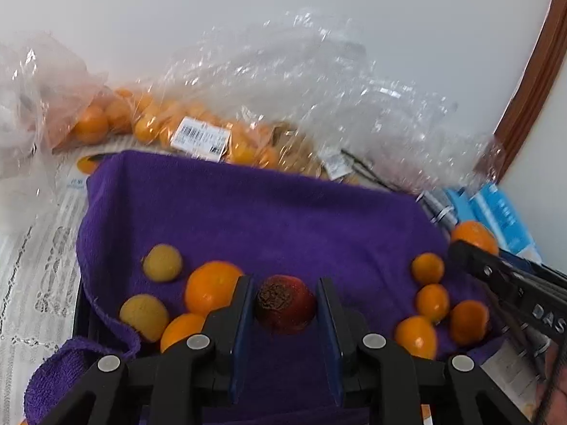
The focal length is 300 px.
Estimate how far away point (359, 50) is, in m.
0.378
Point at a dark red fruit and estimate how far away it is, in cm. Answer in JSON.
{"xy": [285, 302], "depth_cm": 11.0}
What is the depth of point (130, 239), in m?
0.188
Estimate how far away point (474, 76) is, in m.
0.452
